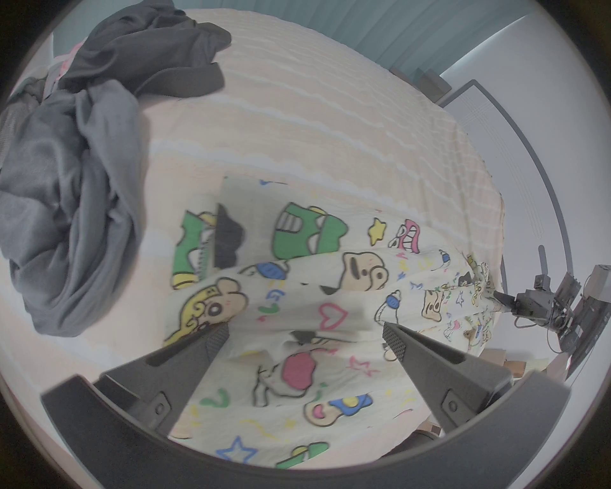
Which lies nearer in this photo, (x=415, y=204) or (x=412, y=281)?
(x=412, y=281)

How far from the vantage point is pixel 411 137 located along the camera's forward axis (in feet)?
0.961

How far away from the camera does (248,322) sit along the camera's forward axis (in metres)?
0.089

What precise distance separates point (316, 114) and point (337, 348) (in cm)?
24.2

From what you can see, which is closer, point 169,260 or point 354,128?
point 169,260

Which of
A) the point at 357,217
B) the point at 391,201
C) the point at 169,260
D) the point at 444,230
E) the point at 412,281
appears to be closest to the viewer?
the point at 169,260

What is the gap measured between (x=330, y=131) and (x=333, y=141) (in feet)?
0.061

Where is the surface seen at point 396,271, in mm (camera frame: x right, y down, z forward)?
(73, 21, 120)

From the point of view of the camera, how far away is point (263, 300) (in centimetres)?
9.0

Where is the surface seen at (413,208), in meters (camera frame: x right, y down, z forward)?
(0.146, -0.049, 0.196)

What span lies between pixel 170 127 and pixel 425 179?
0.368 meters

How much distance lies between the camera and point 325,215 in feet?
0.346

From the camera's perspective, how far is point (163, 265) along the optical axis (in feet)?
0.259

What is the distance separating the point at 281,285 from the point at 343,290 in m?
0.041

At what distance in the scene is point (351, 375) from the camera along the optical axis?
9.7cm

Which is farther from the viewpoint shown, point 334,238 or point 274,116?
point 274,116

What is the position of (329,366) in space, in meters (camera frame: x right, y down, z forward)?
(0.017, 0.083, 0.097)

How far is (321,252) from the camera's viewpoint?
10.1 centimetres

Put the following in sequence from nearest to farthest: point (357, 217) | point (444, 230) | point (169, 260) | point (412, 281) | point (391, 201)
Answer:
point (169, 260) < point (357, 217) < point (412, 281) < point (391, 201) < point (444, 230)

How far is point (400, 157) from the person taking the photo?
0.739ft

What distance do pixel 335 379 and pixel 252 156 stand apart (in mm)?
177

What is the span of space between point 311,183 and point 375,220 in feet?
0.199

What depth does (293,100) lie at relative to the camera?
16.3 centimetres
